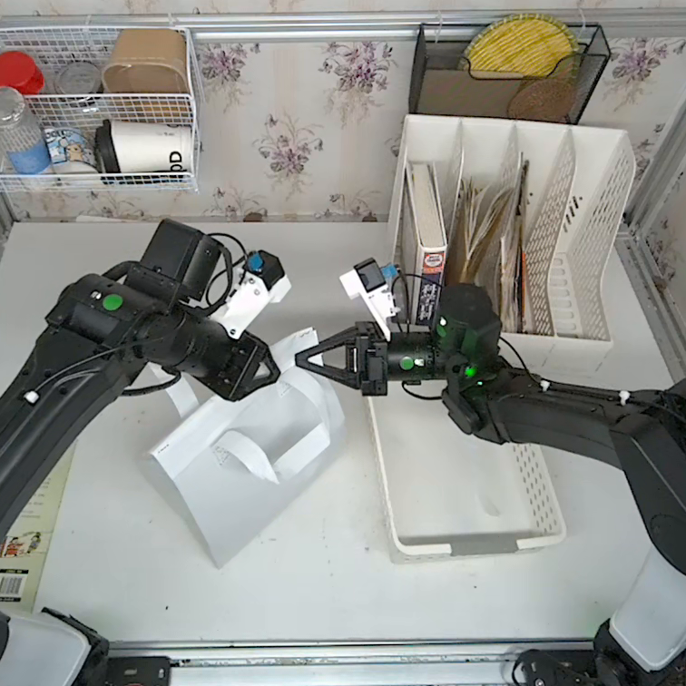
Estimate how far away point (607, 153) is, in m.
0.989
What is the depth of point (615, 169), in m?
0.998
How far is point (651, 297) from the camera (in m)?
1.144
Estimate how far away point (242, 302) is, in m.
0.673
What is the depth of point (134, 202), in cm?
124.6
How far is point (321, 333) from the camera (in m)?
0.773
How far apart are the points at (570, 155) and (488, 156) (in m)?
0.119
